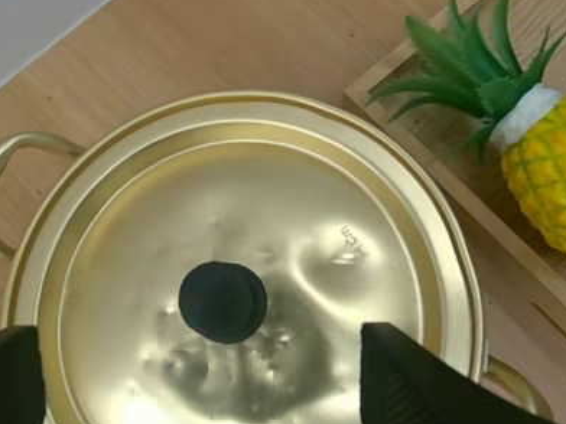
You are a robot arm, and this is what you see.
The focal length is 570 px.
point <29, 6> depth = 31 cm
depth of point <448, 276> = 20 cm
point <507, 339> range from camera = 26 cm
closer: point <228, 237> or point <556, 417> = point <228, 237>
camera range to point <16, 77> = 32 cm
